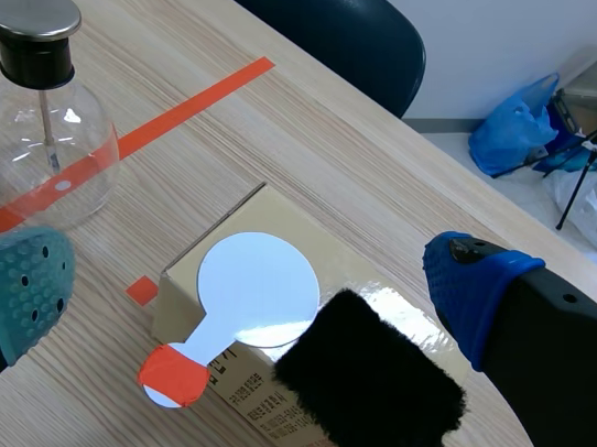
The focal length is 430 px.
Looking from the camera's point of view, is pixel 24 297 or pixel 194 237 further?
pixel 194 237

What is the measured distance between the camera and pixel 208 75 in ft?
1.618

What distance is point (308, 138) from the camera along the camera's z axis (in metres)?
0.487

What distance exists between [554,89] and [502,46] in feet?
1.417

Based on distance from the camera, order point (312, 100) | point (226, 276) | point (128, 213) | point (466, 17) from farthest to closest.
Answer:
point (466, 17) → point (312, 100) → point (128, 213) → point (226, 276)

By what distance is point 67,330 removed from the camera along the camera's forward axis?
0.292m

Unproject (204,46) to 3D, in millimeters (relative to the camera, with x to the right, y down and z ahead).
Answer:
(-114, -213, 520)

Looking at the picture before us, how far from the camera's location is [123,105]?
42.6 cm

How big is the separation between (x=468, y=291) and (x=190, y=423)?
25.0cm

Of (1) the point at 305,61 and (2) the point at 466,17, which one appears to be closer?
(1) the point at 305,61

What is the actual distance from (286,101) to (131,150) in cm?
19.6

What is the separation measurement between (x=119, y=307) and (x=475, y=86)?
1.662m

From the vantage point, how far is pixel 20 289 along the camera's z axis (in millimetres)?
89

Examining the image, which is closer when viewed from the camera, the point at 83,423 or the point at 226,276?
the point at 226,276

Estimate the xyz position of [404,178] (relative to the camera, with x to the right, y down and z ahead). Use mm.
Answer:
(122, -51, 502)

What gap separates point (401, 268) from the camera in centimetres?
42.4

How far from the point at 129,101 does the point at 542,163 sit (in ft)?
6.295

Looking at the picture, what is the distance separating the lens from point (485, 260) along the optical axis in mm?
91

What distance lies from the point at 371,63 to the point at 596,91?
1762mm

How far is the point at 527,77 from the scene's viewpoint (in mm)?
1700

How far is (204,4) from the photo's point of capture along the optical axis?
0.571m

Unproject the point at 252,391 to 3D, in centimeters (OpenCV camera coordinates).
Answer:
(-2.7, 9.9, 25.1)

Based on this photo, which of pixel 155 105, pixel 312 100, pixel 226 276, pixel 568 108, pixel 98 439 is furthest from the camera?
pixel 568 108
